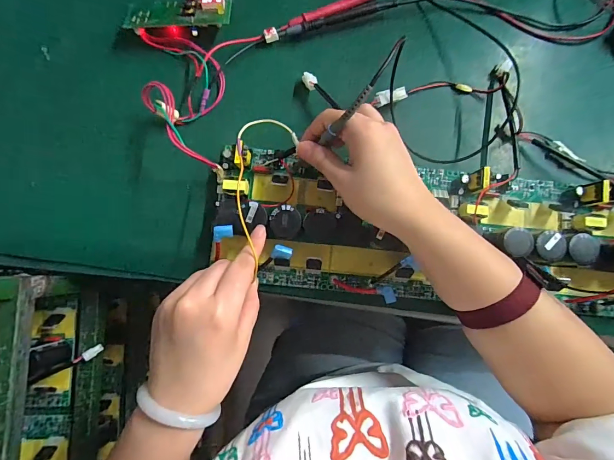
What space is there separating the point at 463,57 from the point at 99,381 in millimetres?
583

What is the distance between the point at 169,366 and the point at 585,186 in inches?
16.46

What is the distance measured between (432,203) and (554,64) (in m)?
0.271

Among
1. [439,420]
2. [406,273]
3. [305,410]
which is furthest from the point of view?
[406,273]

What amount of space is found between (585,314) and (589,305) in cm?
1.1

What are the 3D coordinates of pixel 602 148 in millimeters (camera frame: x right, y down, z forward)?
(316, -87, 349)

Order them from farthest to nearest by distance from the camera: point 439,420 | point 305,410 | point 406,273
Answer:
point 406,273, point 305,410, point 439,420

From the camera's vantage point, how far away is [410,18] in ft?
1.237

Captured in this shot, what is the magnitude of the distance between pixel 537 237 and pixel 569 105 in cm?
17.3

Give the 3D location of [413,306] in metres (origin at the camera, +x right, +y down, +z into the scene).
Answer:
(0.114, 0.081, 0.364)

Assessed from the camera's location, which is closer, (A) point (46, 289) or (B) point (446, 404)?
(B) point (446, 404)

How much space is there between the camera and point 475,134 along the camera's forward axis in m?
0.368

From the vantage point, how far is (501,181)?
0.348m

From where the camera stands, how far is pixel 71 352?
0.443 m

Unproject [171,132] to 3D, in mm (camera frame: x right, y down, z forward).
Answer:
(-120, -88, 315)

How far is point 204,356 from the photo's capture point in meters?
0.254

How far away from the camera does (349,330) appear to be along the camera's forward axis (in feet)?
1.747

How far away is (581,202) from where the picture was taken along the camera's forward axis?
337 mm

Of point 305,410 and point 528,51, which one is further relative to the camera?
point 528,51

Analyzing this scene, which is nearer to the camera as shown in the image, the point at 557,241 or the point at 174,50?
the point at 557,241

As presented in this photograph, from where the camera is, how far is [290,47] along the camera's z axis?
1.236ft

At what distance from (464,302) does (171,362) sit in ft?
0.749

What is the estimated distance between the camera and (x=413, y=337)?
0.566m
